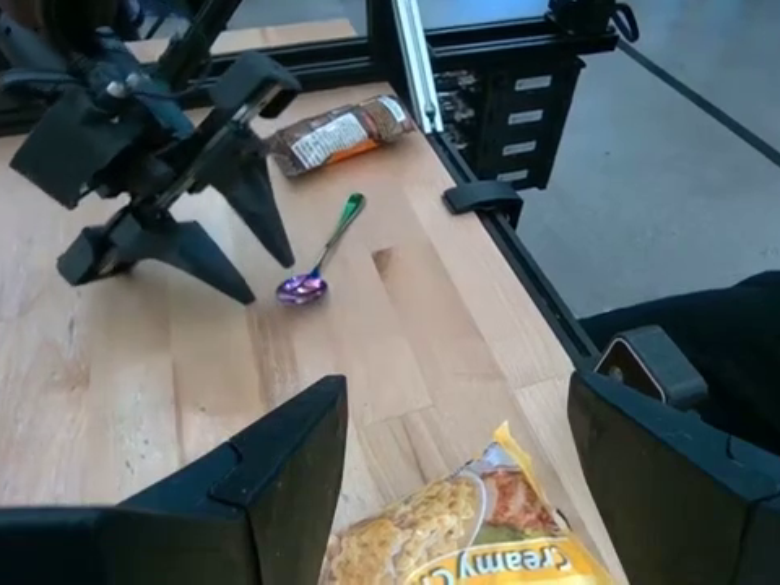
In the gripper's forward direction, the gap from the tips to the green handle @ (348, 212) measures 0.31 metres.
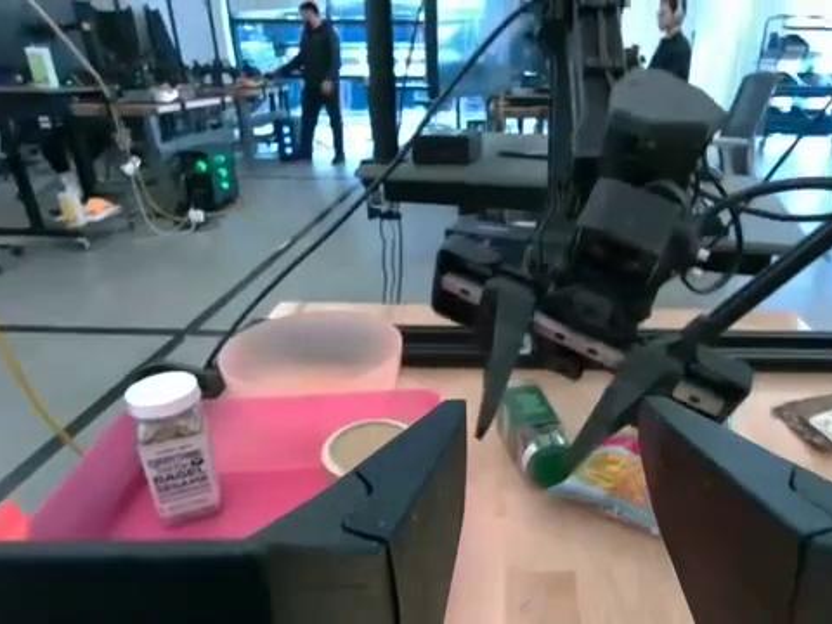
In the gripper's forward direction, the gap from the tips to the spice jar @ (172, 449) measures 0.24 metres.
